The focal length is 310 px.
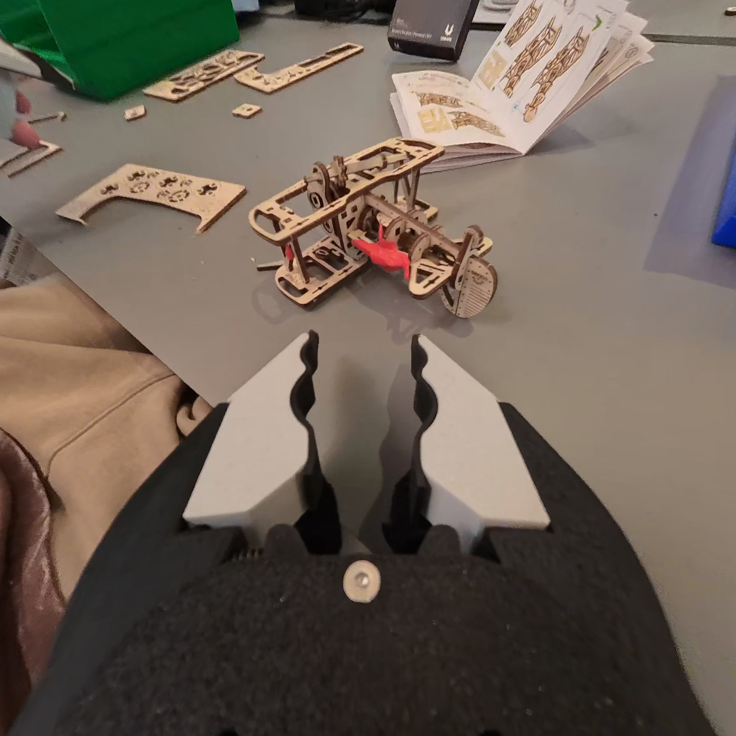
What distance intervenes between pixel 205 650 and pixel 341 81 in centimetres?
53.0

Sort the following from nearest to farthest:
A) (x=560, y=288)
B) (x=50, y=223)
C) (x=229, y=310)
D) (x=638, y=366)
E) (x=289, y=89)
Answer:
(x=638, y=366)
(x=560, y=288)
(x=229, y=310)
(x=50, y=223)
(x=289, y=89)

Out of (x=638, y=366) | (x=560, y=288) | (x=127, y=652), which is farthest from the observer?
(x=560, y=288)

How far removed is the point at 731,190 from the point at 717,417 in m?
0.16

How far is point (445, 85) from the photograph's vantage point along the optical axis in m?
0.31

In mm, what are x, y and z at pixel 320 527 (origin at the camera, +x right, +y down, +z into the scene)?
(-20, 68, 132)

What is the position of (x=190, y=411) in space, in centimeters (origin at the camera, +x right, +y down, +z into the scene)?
(-11.1, 2.8, 19.4)

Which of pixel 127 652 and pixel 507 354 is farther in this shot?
pixel 507 354

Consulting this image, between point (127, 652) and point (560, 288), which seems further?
point (560, 288)

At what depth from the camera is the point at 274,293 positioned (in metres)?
0.21

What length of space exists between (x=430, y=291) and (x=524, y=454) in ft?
0.32

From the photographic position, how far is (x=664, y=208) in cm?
20.6

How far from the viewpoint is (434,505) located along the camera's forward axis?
70 mm

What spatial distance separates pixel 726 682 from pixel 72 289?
433mm

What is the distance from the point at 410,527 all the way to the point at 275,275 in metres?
0.18

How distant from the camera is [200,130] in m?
0.36

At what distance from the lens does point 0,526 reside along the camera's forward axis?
0.16 meters

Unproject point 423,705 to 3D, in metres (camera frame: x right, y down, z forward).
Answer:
(0.007, 0.042, 0.038)

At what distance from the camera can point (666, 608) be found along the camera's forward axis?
0.11m

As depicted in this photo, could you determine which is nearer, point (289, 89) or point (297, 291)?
point (297, 291)

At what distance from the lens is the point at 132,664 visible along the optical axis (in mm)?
41

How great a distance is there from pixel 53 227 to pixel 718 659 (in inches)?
19.46

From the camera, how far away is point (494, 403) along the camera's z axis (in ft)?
0.30
